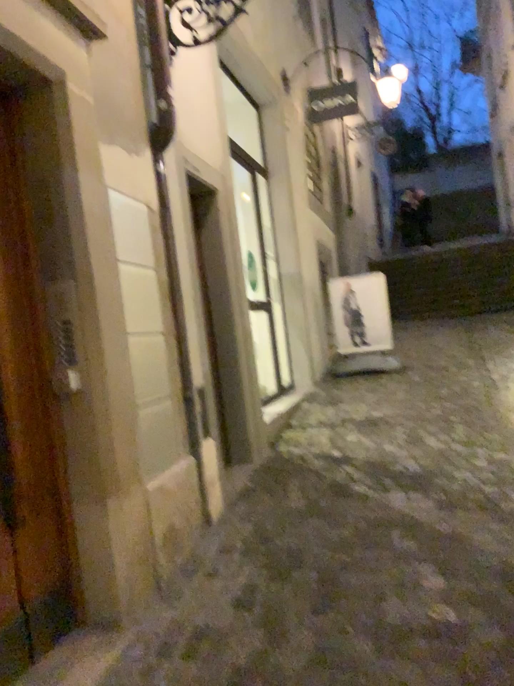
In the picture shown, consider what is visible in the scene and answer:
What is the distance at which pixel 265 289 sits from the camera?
4867 millimetres

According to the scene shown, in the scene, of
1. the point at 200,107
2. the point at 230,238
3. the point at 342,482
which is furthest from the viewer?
the point at 230,238

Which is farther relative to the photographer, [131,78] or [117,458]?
[131,78]

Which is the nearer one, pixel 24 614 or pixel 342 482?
pixel 24 614

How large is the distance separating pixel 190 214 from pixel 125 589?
8.16ft

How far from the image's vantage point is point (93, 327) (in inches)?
88.1

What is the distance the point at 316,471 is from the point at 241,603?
4.62 ft

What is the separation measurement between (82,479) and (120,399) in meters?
0.34

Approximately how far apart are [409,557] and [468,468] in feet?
3.77

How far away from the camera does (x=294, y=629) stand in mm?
2070

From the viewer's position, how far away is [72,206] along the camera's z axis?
219 cm

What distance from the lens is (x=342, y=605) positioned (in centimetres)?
214

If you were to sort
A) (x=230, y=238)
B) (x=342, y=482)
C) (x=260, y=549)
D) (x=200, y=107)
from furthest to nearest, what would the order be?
(x=230, y=238), (x=200, y=107), (x=342, y=482), (x=260, y=549)

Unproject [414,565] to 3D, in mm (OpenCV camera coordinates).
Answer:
(674, 972, 2412)

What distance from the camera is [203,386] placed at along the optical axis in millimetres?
3156

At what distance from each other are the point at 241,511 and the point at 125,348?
127 cm

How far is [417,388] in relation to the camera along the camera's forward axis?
4.95 metres

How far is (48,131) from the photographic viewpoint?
7.23 feet

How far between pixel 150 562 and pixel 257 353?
238 centimetres

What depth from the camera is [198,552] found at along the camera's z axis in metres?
2.66

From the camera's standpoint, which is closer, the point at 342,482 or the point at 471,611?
the point at 471,611

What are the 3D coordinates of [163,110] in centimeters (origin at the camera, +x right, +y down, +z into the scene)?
(-49, -119, 301)

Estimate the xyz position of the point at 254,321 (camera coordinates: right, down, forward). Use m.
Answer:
(-0.01, -0.11, 4.54)
